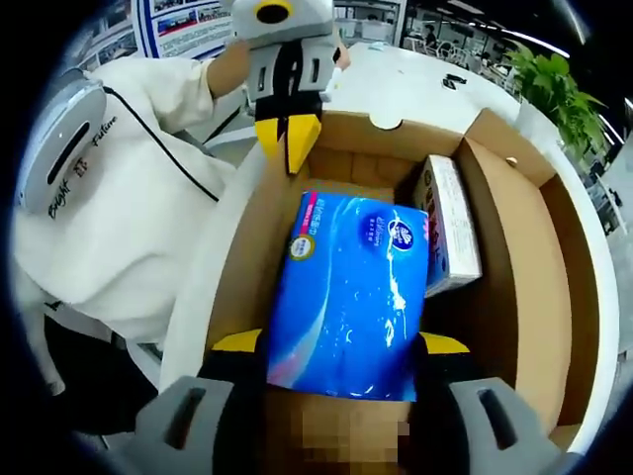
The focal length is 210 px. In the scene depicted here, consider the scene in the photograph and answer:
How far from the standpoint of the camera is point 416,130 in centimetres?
15.7

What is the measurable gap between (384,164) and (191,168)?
26.0cm

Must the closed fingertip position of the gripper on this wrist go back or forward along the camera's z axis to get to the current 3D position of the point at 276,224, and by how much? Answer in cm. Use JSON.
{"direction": "forward", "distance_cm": 2.6}

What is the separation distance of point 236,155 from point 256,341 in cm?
42.2

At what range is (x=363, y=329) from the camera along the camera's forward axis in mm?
103

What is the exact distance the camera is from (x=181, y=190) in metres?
0.209

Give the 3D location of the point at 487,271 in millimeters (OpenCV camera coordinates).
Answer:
(103, 20, 111)

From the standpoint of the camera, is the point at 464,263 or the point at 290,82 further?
the point at 290,82

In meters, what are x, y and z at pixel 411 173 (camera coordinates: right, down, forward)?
(0.083, -0.071, 0.200)

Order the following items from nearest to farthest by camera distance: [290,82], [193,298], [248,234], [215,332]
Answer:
[215,332]
[248,234]
[290,82]
[193,298]

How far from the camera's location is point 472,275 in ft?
0.370

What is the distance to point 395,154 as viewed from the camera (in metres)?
0.183

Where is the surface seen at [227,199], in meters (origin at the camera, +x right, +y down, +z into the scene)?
(-0.125, -0.050, 0.222)

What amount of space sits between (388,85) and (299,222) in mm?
502

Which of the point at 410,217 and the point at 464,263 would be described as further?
the point at 410,217

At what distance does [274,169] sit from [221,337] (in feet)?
0.364

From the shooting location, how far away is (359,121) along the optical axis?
16.1 cm

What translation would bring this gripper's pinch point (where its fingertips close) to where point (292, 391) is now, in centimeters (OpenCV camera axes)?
(-4.4, 6.3, 0.4)

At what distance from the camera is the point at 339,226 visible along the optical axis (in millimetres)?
133

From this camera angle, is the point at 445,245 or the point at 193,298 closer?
the point at 445,245

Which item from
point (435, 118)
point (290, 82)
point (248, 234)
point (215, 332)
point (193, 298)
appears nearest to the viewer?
point (215, 332)

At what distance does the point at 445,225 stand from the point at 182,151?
347 mm

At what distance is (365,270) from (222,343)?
0.288 feet

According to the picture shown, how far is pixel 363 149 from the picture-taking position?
18.5 cm

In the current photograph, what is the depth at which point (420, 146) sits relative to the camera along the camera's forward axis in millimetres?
169

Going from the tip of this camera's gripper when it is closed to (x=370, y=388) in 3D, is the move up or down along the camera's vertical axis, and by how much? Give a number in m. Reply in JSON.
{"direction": "down", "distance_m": 0.023}

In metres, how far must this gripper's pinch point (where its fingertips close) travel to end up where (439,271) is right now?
0.071
